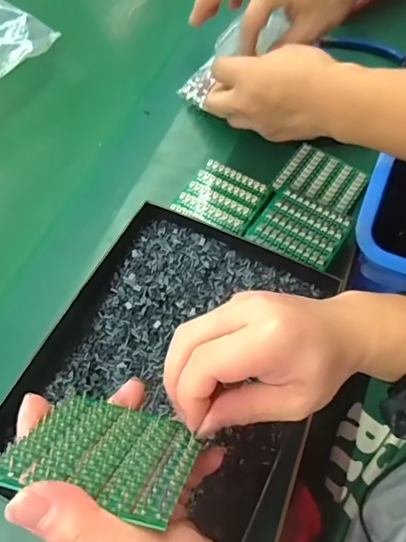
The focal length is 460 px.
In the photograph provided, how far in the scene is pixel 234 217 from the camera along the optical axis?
0.478 metres

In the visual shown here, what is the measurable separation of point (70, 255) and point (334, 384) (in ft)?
1.077

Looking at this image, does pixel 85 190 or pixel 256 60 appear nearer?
pixel 256 60

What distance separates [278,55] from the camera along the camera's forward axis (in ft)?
1.299

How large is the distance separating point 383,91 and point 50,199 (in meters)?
0.370

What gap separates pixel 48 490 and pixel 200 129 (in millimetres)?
457

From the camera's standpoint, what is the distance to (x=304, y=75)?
0.367 metres

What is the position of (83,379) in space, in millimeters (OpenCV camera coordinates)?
(-86, 81, 364)

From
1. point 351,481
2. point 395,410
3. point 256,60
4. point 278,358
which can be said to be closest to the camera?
point 278,358

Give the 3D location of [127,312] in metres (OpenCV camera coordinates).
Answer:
(-0.057, 0.032, 0.382)

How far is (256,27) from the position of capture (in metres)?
0.458

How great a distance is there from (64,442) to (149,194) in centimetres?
30.5

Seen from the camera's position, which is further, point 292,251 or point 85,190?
point 85,190

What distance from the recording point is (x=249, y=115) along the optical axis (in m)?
0.412

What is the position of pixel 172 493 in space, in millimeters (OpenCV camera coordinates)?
(-12, 105, 225)

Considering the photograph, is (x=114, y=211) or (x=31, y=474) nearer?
(x=31, y=474)

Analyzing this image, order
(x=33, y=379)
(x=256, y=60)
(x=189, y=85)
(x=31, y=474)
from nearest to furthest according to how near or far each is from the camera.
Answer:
(x=31, y=474), (x=33, y=379), (x=256, y=60), (x=189, y=85)

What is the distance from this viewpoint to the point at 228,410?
0.265 m

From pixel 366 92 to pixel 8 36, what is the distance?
451mm

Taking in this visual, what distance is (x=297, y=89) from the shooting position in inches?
14.46

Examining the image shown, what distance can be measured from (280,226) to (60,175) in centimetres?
26.2

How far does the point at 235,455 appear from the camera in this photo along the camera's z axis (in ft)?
1.067

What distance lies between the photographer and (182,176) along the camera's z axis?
0.519 m
